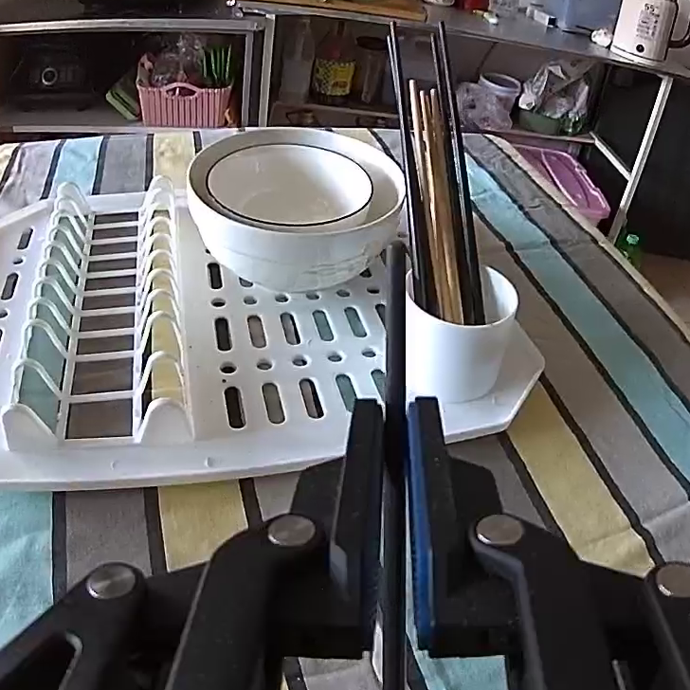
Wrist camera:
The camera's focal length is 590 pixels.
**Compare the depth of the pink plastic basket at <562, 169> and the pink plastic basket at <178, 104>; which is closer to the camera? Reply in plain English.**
It looks like the pink plastic basket at <178, 104> is nearer.

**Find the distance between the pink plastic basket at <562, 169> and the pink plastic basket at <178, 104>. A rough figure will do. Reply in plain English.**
Estimated: 1066 millimetres.

